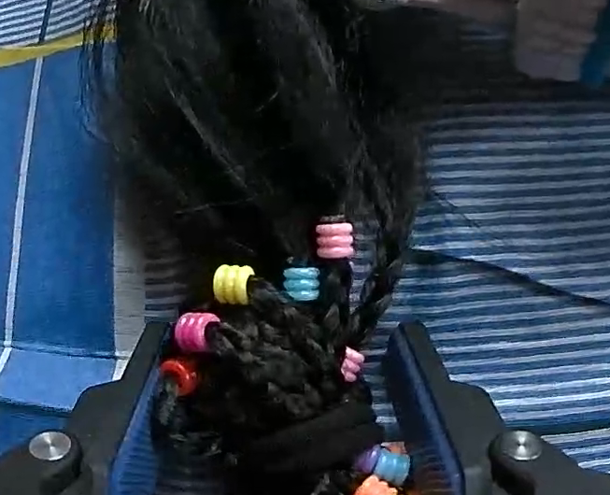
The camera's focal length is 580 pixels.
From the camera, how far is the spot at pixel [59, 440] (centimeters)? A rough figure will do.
8 centimeters
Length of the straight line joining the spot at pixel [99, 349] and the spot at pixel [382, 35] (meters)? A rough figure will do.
0.11 meters
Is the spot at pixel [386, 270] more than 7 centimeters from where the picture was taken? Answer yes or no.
yes
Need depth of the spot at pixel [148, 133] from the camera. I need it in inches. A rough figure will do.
5 inches
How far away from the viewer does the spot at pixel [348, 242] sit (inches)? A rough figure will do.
4 inches
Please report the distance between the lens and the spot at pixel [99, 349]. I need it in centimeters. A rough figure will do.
14 centimeters
